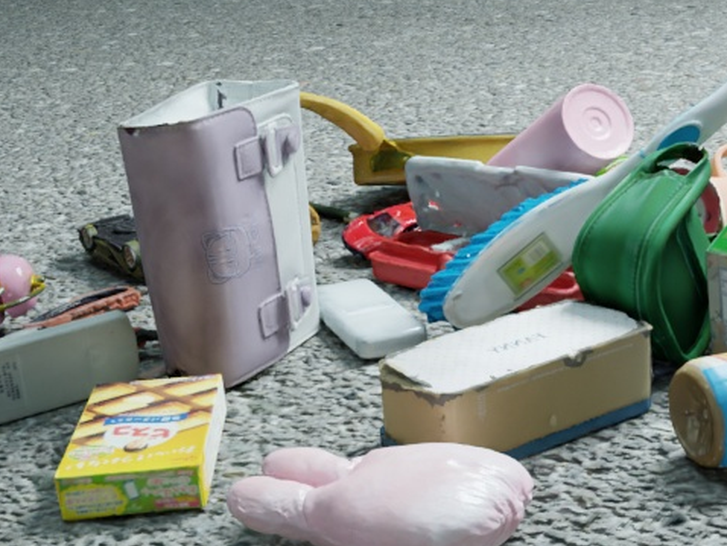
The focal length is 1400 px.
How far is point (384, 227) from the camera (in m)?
1.218
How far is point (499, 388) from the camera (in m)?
0.845
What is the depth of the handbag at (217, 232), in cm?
100.3
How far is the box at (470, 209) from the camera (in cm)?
112.1
